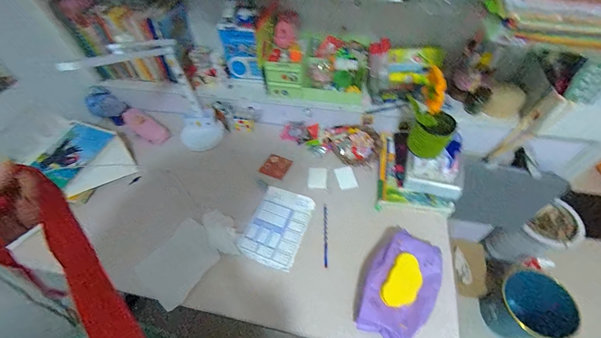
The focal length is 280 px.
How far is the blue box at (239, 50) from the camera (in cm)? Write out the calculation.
Edge pixels: (235, 26), (245, 79)
Actual size ≈ 15.7 cm
Size in pixels = √((245 − 235)² + (79 − 26)²) = 54 px
Distance = focal length × actual size / size in pixels = 280 × 15.7 / 54 = 81.4 cm
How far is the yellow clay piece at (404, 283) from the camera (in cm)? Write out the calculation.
Edge pixels: (414, 255), (388, 306)
Actual size ≈ 11.6 cm
Size in pixels = √((414 − 388)² + (306 − 255)²) = 57 px
Distance = focal length × actual size / size in pixels = 280 × 11.6 / 57 = 57.0 cm
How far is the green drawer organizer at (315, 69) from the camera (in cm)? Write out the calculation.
Edge pixels: (263, 63), (366, 74)
Actual size ≈ 30.9 cm
Size in pixels = √((366 − 263)² + (74 − 63)²) = 104 px
Distance = focal length × actual size / size in pixels = 280 × 30.9 / 104 = 83.2 cm
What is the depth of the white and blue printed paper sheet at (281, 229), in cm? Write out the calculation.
Edge pixels: (289, 191), (261, 263)
Actual size ≈ 20.1 cm
Size in pixels = √((289 − 261)² + (263 − 191)²) = 77 px
Distance = focal length × actual size / size in pixels = 280 × 20.1 / 77 = 73.1 cm
